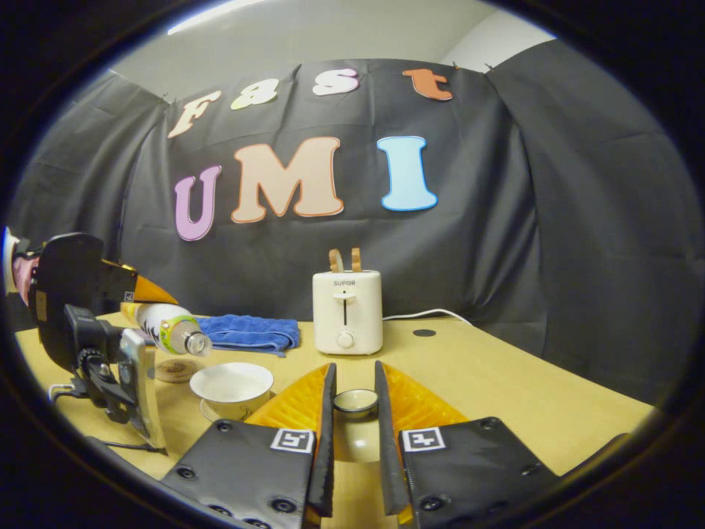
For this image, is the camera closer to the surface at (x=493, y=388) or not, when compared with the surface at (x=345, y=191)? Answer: yep
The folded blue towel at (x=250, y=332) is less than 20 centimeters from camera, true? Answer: nope
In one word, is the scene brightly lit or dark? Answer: Bright
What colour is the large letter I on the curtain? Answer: Light blue
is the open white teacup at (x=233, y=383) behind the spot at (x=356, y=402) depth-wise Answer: yep
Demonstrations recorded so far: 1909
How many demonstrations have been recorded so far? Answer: 1909 demonstrations
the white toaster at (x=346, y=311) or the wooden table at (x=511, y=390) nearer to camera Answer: the wooden table
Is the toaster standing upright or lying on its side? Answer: Standing upright
